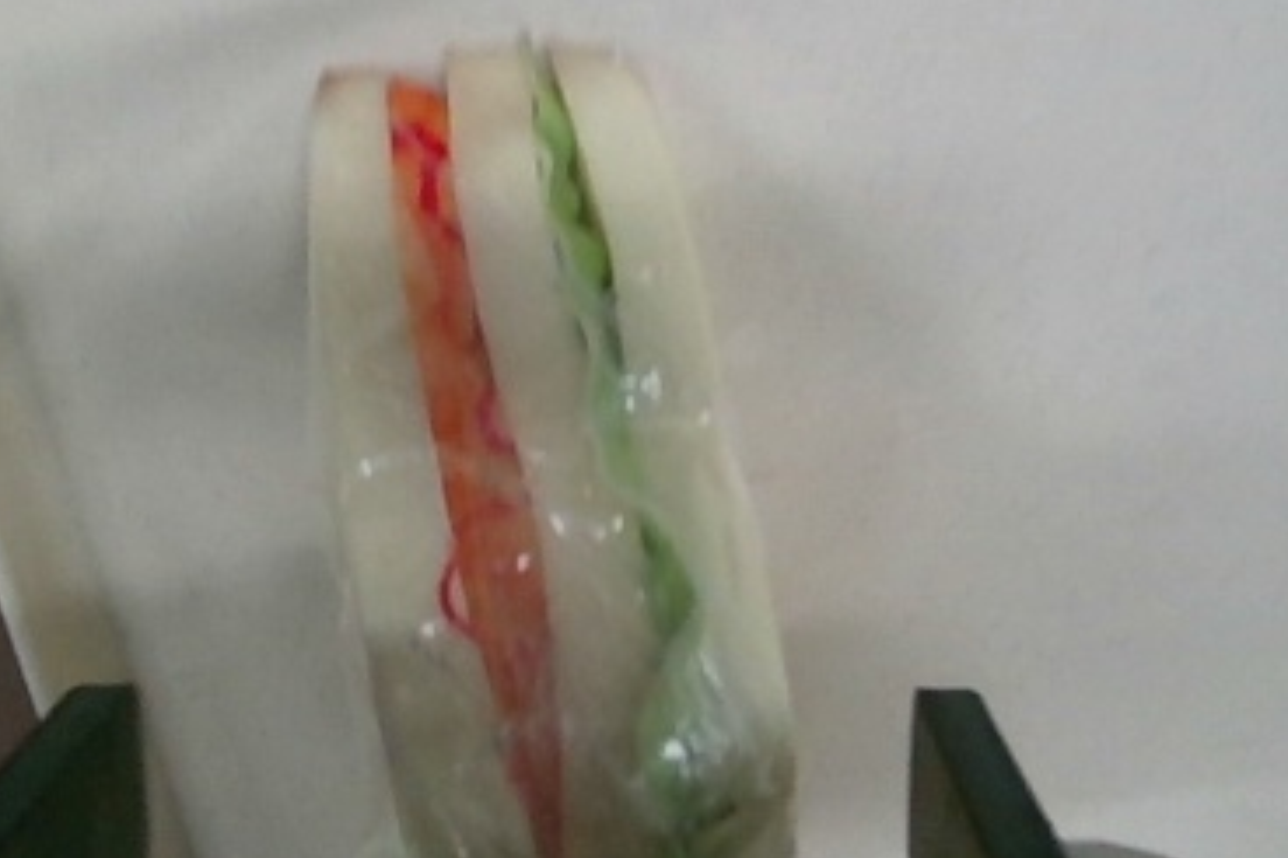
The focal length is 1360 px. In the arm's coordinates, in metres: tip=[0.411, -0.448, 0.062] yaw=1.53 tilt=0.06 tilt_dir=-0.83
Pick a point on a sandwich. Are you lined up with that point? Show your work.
Sandwich: pixel (554, 583)
Where the gripper would land: (538, 712)
Gap right in the picture ≈ 0.003 m
Gap up in the picture ≈ 0.021 m
Picture right, in the arm's axes = (cos(yaw), sin(yaw)) = (cos(1.53), sin(1.53)) = (0.041, 0.999)
Picture up, in the arm's axes = (-sin(yaw), cos(yaw)) = (-0.999, 0.041)
Move = gap right · picture right + gap up · picture up = 0.003 · (0.041, 0.999) + 0.021 · (-0.999, 0.041) = (-0.021, 0.004) m
New position = tip + move = (0.411, -0.448) + (-0.021, 0.004) = (0.390, -0.444) m
Distance to move = √((-0.021)² + 0.004²) = 0.021 m
Lined up (within 0.02 m)? 0.021 ≥ 0.02, so no
